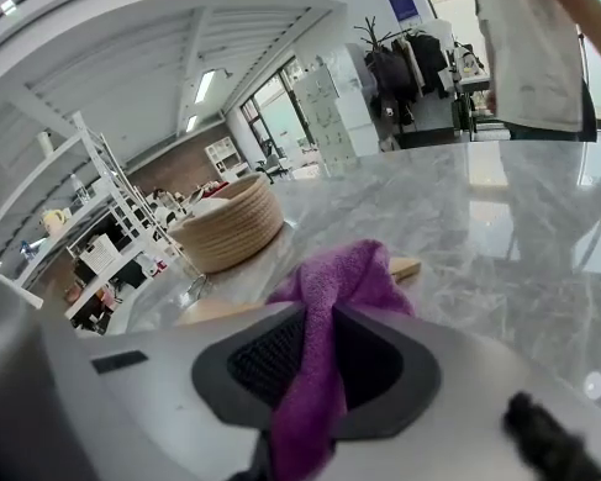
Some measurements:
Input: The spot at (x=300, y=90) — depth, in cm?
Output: 261.9 cm, roughly.
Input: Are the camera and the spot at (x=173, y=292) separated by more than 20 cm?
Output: yes
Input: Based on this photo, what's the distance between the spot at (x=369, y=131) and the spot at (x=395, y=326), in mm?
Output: I'd say 2811 mm.
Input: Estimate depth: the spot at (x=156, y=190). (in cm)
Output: I'd estimate 440.5 cm.
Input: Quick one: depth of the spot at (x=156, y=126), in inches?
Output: Looks like 133.8 in.
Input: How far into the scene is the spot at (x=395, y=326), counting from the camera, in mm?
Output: 76 mm or so.
